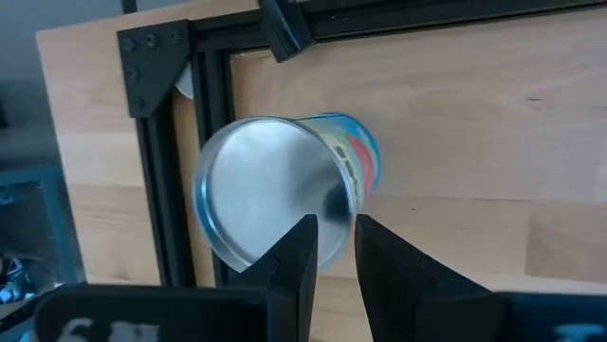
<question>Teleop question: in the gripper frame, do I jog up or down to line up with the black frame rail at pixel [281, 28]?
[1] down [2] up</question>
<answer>[2]</answer>
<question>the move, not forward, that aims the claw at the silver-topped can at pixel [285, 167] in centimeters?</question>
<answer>Left: 1.8 centimeters and up: 1.7 centimeters</answer>
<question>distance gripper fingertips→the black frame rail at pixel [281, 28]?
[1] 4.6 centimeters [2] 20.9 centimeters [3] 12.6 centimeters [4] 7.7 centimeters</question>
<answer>[3]</answer>
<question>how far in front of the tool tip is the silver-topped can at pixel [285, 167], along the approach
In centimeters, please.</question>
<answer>1.7 centimeters</answer>
